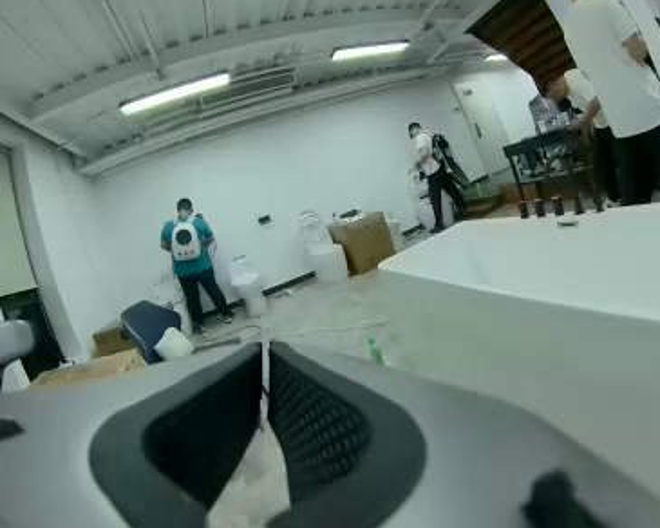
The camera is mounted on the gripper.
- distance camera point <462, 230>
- 5.9 ft
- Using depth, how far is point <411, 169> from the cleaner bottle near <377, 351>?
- 12.9 ft
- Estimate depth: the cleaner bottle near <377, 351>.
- 5.1 ft
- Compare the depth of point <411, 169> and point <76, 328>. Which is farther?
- point <411, 169>
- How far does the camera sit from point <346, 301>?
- 9.5 ft
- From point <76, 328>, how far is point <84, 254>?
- 3.2 ft
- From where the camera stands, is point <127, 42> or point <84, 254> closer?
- point <127, 42>
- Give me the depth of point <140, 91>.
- 7.1 ft
